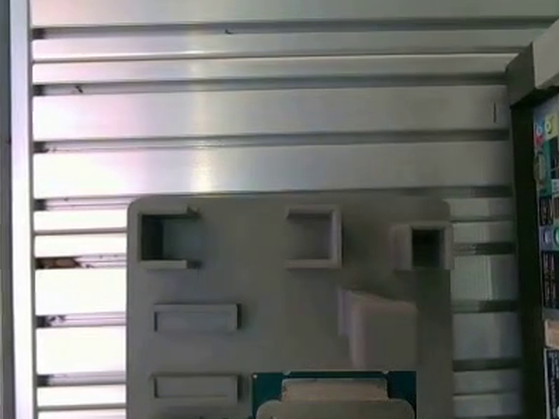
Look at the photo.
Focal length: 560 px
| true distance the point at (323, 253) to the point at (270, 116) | 0.102 m |
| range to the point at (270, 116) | 0.390 m |
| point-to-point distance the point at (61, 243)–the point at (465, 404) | 0.298 m |
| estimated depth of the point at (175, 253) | 0.378 m |
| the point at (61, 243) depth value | 0.387 m |
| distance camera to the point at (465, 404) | 0.373 m |
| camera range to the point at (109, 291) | 0.383 m |
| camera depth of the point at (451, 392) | 0.369 m |
